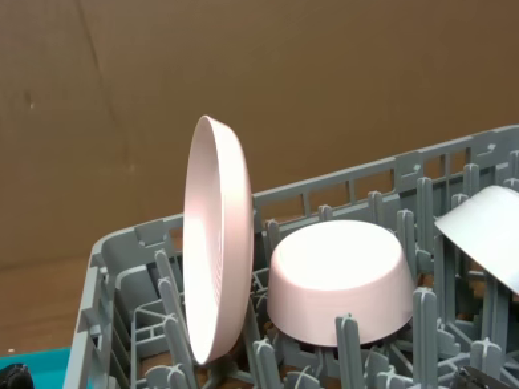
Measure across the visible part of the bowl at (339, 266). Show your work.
Actual size ≈ 10.3 cm
Edge pixels: (270, 283), (413, 283)
Size in the image = 413 − 270 = 143 px
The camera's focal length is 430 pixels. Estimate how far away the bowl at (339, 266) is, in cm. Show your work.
Depth = focal length × actual size / size in the image = 430 × 10.3 / 143 = 31.0 cm
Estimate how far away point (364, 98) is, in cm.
55.9
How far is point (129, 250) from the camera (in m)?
0.429
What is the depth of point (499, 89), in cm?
55.7
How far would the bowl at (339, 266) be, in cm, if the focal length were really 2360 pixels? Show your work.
Depth = focal length × actual size / size in the image = 2360 × 10.3 / 143 = 170.0 cm
